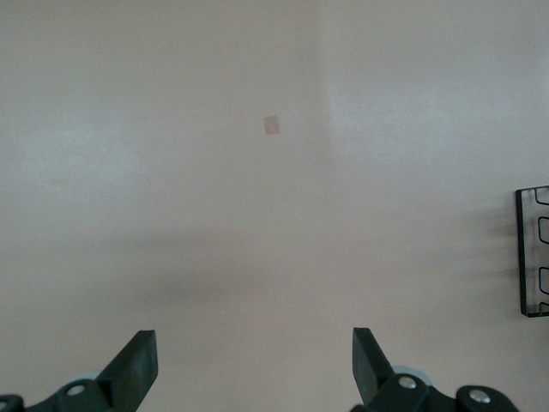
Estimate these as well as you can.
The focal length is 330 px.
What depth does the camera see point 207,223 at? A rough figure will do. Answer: 23 inches, roughly.
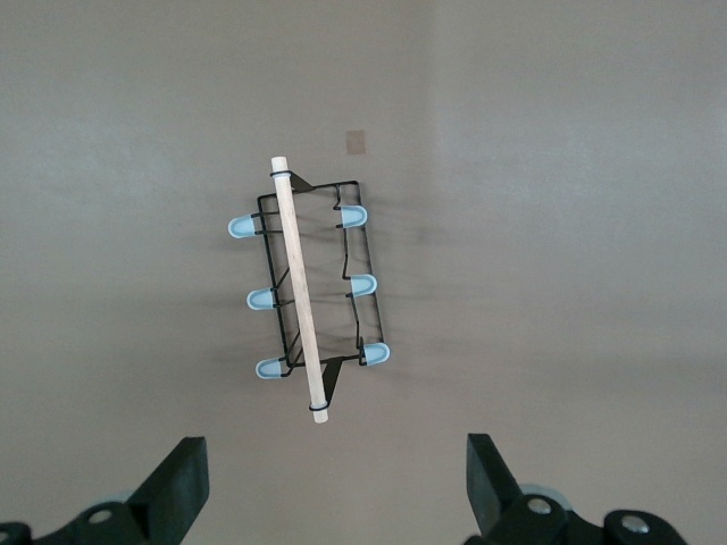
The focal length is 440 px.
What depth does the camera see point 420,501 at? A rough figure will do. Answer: 24 inches, roughly.
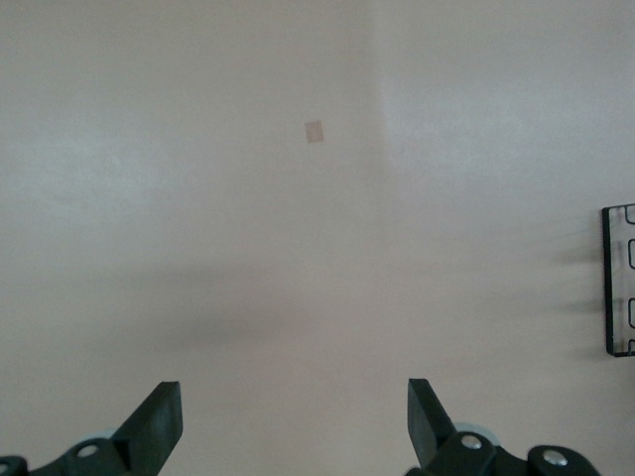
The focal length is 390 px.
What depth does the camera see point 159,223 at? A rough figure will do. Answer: 23 inches, roughly.
